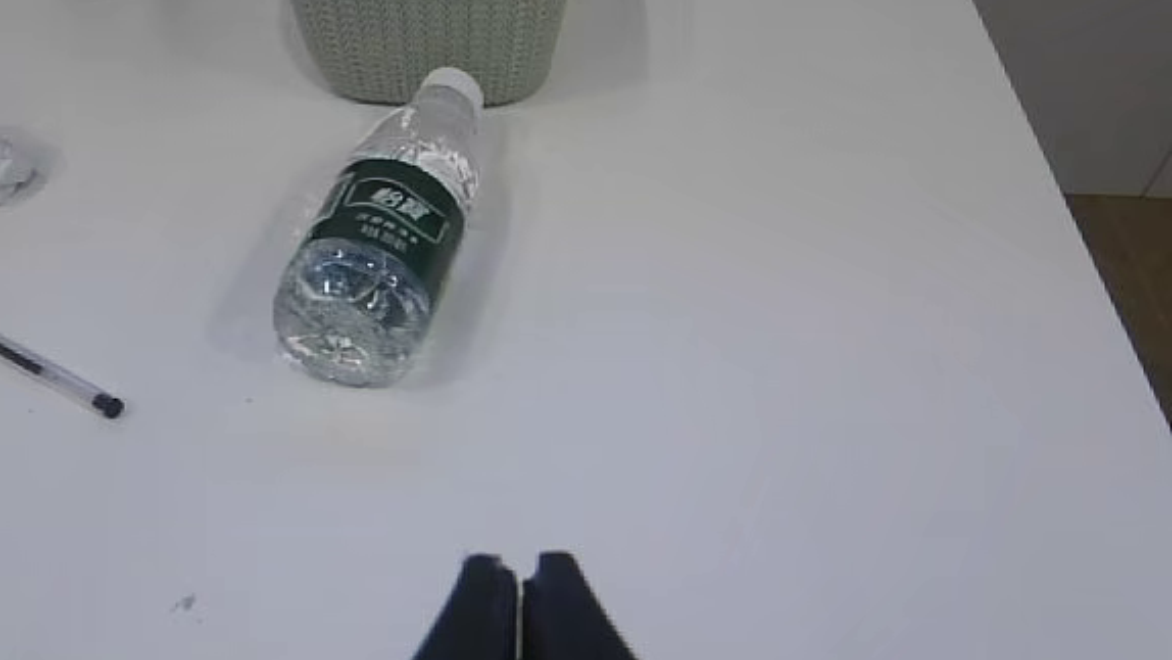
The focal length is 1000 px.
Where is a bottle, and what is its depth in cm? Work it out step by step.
Pixel: (366, 274)
Endpoints: (330, 195), (452, 256)
Size in the image = sqrt((452 - 330)^2 + (256 - 195)^2) = 136 px
Physical size ≈ 5.7 cm
Distance = focal length * physical size / size in the image = 1000 * 5.7 / 136 = 41.9 cm
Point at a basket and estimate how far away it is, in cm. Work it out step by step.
Pixel: (399, 3)
Endpoints: (297, 13), (562, 13)
Size in the image = 562 - 297 = 265 px
Physical size ≈ 13.6 cm
Distance = focal length * physical size / size in the image = 1000 * 13.6 / 265 = 51.3 cm
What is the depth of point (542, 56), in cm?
53.9
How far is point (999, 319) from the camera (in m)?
0.462
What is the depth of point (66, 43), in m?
0.574
